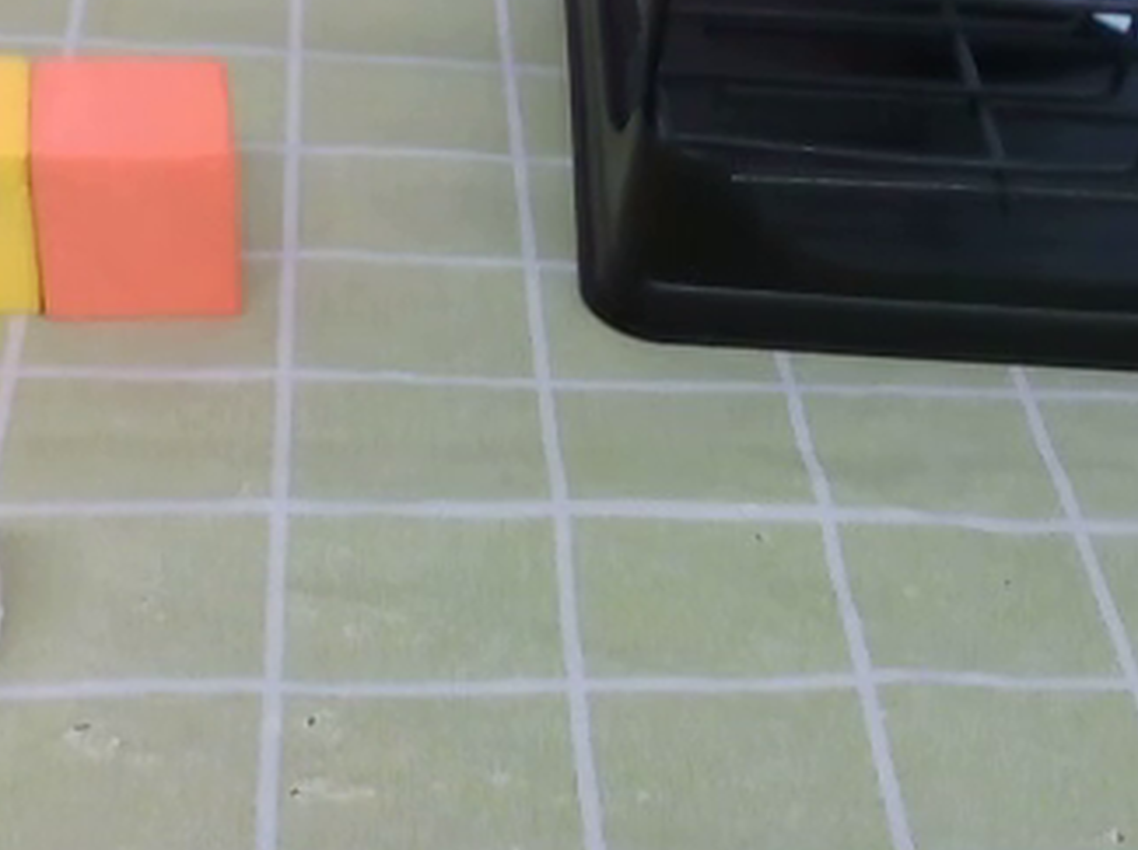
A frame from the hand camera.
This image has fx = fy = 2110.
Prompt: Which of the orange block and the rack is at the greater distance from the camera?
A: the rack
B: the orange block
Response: A

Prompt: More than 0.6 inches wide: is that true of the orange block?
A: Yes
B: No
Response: A

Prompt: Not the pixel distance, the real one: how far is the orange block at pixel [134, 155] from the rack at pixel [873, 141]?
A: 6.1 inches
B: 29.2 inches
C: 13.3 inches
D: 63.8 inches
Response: A

